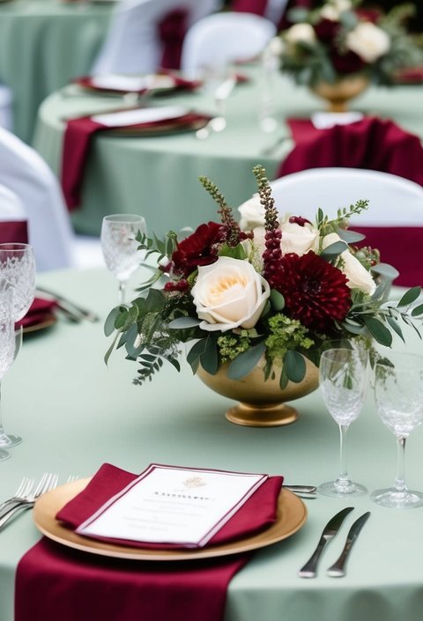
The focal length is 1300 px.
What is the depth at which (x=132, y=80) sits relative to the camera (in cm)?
481

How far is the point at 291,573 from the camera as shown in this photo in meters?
1.48

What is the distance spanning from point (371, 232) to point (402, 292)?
18cm

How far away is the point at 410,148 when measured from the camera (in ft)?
11.7

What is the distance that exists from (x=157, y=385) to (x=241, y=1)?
602cm

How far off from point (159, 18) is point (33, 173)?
3.56 m

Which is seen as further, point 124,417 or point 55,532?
point 124,417

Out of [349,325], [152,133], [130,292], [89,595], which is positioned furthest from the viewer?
[152,133]

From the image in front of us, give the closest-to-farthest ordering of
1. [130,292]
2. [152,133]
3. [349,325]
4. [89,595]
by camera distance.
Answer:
1. [89,595]
2. [349,325]
3. [130,292]
4. [152,133]

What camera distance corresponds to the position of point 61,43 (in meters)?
7.16

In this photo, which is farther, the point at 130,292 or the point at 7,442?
the point at 130,292

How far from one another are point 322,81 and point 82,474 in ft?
8.52

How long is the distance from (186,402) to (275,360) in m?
0.32

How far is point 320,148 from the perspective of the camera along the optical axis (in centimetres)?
362

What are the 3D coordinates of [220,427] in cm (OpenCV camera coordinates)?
(1, 18, 196)

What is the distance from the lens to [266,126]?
4.16m

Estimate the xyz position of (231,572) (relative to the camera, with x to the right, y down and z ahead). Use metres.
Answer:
(0.02, 0.30, 1.47)

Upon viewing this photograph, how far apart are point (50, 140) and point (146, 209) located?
528mm

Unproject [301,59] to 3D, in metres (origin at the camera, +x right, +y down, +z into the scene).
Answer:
(0.29, -0.80, 4.10)

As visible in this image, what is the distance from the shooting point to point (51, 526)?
1.56m

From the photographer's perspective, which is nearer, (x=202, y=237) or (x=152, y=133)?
(x=202, y=237)

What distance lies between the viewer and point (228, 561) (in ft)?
4.94

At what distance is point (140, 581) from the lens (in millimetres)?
1462
